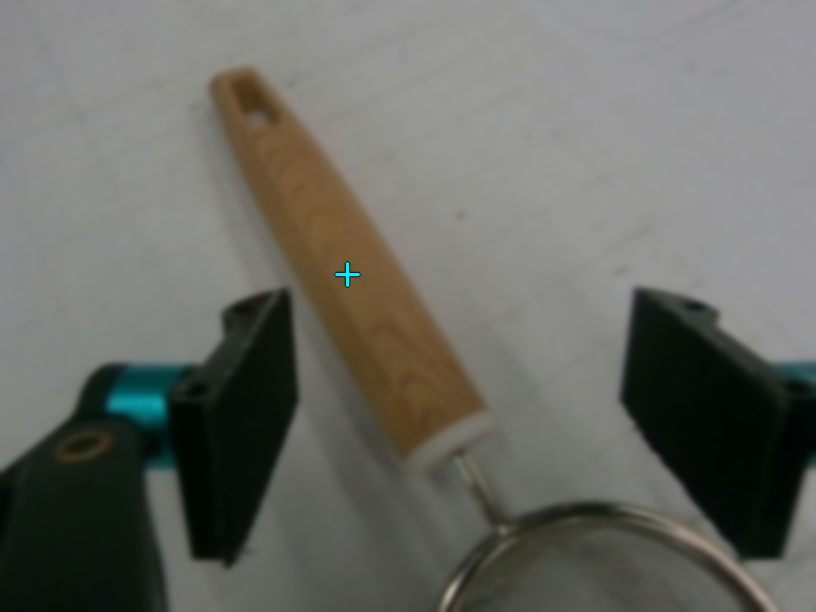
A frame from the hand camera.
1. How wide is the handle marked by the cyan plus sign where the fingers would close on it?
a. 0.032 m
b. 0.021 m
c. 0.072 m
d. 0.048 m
b
